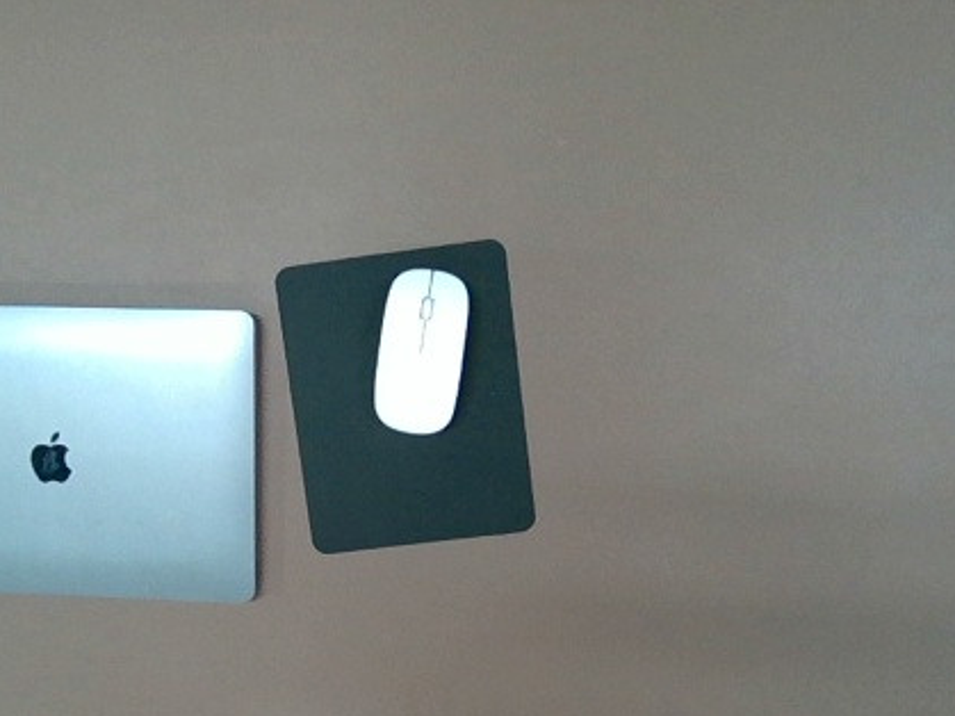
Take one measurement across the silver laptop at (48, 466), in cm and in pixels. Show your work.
True span: about 21.0 cm
Edges: (46, 593), (51, 308)
Span in the image = sqrt((51 - 46)^2 + (593 - 308)^2) = 285 px
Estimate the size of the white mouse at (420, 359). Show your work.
True span: about 11.4 cm
Edges: (411, 434), (431, 269)
Span in the image = sqrt((431 - 411)^2 + (434 - 269)^2) = 166 px
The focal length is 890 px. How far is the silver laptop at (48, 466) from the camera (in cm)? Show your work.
Depth = focal length * true span / span in the image = 890 * 21.0 / 285 = 65.6 cm
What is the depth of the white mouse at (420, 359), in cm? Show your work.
Depth = focal length * true span / span in the image = 890 * 11.4 / 166 = 61.1 cm
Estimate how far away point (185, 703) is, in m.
0.670
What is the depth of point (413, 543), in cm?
64.7
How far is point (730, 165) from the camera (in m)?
0.602
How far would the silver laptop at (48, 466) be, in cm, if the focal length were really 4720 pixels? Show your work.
Depth = focal length * true span / span in the image = 4720 * 21.0 / 285 = 347.8 cm
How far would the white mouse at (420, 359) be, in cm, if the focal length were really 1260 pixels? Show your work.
Depth = focal length * true span / span in the image = 1260 * 11.4 / 166 = 86.5 cm
